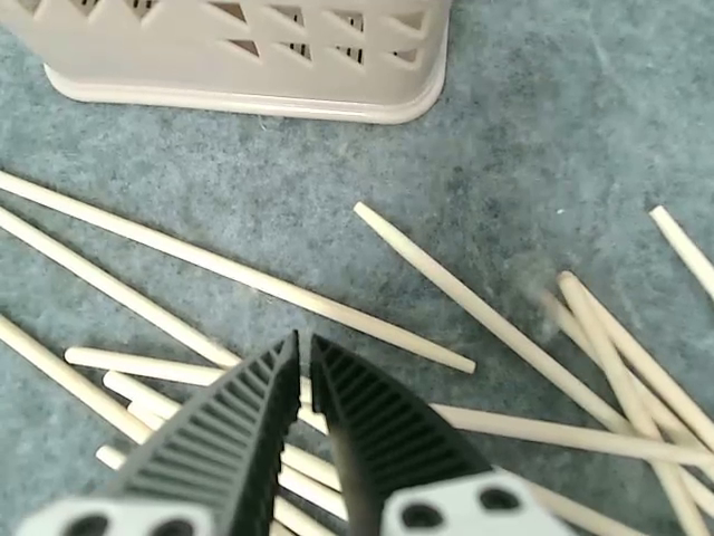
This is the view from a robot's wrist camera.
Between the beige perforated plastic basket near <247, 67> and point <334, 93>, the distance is 3.0 centimeters.
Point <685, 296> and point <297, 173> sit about 13.4 centimeters from each other.
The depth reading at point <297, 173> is 17.6 centimeters.
